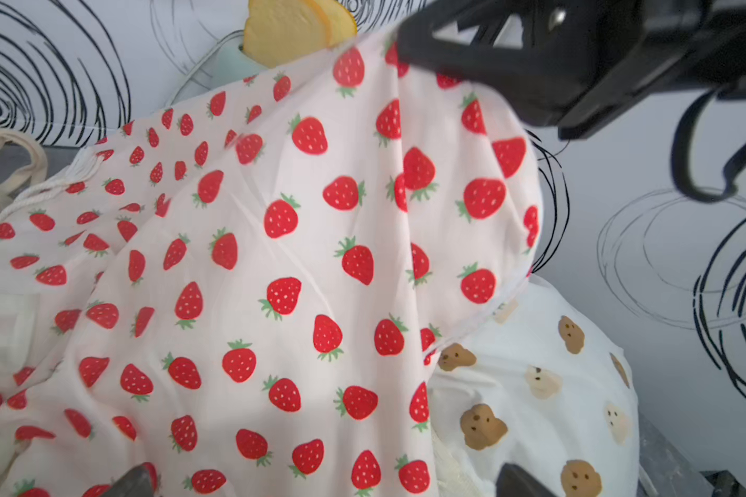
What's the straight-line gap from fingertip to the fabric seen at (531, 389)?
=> Around 28.8 cm
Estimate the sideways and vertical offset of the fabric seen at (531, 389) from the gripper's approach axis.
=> Right 18.4 cm / down 13.7 cm
